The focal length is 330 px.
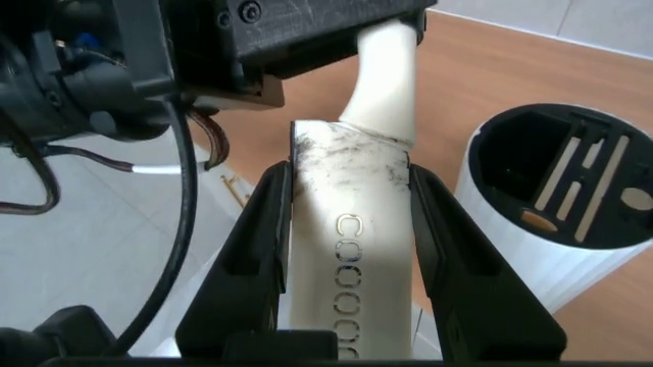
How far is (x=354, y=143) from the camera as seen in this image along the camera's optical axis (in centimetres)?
15.2

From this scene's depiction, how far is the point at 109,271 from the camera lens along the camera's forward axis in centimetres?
106.2

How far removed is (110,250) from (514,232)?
44.91 inches

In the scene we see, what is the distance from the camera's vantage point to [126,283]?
1126mm

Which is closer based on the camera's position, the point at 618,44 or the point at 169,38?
the point at 169,38

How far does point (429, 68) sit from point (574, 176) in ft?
1.687

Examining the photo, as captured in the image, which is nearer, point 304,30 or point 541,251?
point 304,30

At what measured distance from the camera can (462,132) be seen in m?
0.585

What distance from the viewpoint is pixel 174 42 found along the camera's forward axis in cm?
13.2

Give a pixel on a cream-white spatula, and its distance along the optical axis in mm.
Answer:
(352,233), 135 mm

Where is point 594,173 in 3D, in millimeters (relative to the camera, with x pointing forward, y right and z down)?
(265, 219, -8)

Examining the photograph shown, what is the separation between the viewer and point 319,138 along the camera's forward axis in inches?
6.15

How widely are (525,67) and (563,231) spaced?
1.839 feet

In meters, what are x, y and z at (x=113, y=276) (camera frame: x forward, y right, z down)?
(1.078, -0.690, 0.308)

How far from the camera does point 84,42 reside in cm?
15.7

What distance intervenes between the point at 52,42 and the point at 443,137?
548 mm

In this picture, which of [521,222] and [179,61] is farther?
[521,222]

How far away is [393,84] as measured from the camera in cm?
15.7
